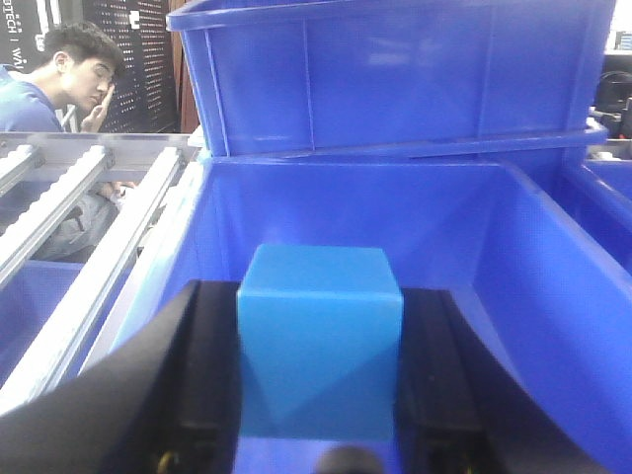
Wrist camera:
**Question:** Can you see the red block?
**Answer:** nope

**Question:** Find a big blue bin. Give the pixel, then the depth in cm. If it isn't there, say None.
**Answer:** <553, 296>, 44.0 centimetres

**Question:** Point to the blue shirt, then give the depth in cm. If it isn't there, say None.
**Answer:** <26, 107>, 124.9 centimetres

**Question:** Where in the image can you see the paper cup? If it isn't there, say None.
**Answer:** None

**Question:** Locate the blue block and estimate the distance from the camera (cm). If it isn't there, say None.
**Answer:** <319, 341>, 10.5 centimetres

